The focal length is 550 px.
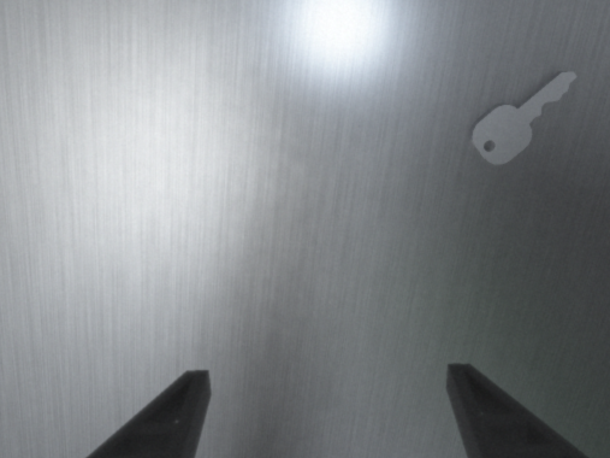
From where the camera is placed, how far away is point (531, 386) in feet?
0.756

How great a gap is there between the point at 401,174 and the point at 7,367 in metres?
0.169

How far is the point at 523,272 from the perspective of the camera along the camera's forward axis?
0.688ft

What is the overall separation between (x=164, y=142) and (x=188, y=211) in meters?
0.026

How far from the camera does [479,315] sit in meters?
0.217

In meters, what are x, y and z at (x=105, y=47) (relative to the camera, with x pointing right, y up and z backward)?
(-0.063, 0.057, -0.177)

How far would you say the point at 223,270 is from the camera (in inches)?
8.17

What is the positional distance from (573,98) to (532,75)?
17mm

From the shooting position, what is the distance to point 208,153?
0.624 ft

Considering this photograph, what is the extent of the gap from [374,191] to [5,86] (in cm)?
12.6

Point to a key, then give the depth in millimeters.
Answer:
[515,121], 183 millimeters

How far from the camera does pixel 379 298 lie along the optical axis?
0.699ft

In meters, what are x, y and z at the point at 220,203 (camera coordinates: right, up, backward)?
(-0.030, 0.009, -0.197)

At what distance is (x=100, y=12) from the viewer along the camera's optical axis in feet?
0.567

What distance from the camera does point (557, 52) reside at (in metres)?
0.178
